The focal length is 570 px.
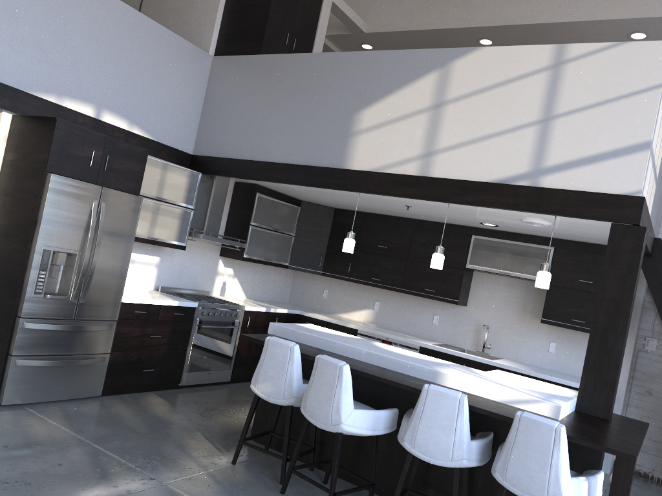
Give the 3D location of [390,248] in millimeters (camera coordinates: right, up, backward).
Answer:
(736, 105, -7059)

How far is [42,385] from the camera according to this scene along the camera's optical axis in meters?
4.43

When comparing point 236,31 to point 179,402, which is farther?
point 236,31

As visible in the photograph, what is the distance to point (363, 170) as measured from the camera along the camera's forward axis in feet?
16.6

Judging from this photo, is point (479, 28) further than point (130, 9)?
Yes

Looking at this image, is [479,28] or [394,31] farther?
[394,31]

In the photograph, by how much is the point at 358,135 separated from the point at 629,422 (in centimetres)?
311

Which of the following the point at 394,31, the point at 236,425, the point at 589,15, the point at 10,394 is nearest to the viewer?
the point at 10,394

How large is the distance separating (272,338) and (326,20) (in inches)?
172

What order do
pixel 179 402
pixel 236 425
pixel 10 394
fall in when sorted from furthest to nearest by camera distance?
pixel 179 402
pixel 236 425
pixel 10 394

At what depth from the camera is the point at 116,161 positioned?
474cm

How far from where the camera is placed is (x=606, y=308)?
3.93m

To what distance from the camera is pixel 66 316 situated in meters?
4.51

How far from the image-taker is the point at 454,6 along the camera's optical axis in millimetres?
6898

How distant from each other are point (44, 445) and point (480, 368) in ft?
13.5

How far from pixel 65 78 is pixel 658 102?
4637mm

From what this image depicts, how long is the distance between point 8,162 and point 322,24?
3.85 metres

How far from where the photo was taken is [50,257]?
170 inches

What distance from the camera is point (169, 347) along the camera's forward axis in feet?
18.1

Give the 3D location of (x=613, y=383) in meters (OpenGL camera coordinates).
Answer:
(1.90, -0.85, -3.85)

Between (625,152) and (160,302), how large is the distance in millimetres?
4032

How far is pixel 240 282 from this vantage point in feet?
23.8

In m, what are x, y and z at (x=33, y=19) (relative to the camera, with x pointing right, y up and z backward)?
(-2.39, 1.90, -4.60)
